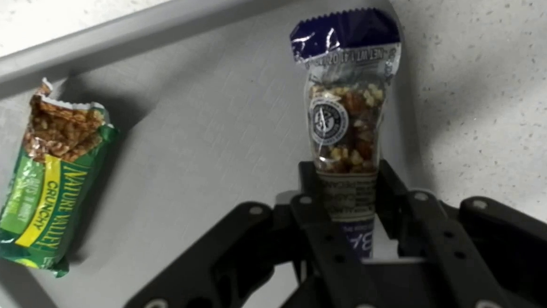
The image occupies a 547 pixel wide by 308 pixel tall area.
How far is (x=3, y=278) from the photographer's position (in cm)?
24.2

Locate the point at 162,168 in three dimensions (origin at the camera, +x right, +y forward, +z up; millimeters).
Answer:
(-74, 229, -10)

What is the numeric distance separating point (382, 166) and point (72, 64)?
0.17 meters

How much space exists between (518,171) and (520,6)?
0.384 ft

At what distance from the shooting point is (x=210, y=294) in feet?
0.28

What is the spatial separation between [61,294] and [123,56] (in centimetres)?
19.1

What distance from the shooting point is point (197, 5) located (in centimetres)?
17.6

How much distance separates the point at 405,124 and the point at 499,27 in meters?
0.08

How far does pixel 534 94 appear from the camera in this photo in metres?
0.23

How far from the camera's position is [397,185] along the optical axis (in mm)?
139

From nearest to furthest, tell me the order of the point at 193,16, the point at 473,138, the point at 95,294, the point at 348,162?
the point at 348,162 → the point at 193,16 → the point at 473,138 → the point at 95,294

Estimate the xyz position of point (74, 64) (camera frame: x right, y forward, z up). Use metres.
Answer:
(-0.109, 0.190, 0.049)

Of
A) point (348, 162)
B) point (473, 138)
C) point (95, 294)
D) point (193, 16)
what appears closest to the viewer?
point (348, 162)

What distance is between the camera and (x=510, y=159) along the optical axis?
246 mm

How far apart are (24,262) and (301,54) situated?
216 millimetres

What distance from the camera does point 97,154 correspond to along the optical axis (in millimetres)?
201

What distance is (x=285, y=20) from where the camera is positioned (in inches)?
7.71

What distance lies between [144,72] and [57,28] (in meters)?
0.05

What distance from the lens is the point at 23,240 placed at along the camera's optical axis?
0.701 ft

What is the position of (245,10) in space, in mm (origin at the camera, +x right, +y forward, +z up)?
(-15, 187, 79)

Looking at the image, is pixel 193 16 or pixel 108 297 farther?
pixel 108 297

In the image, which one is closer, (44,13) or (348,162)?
(348,162)
